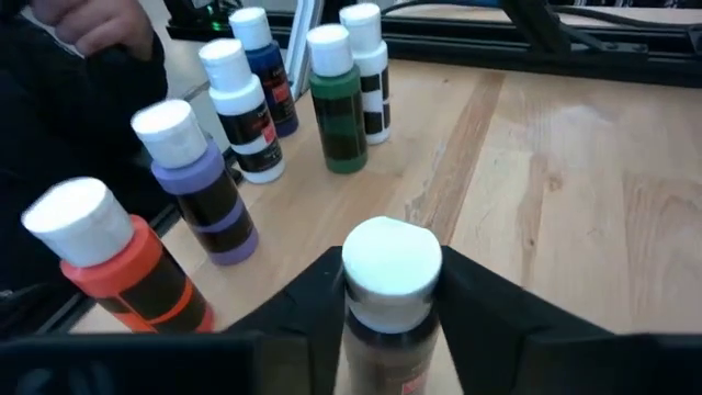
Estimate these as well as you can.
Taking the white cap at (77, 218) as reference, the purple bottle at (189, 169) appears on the right side in the photo.
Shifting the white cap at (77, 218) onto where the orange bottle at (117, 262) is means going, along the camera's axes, 5 mm to the right, 17 mm down and 14 mm forward.
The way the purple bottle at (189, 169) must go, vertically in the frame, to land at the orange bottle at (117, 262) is down.
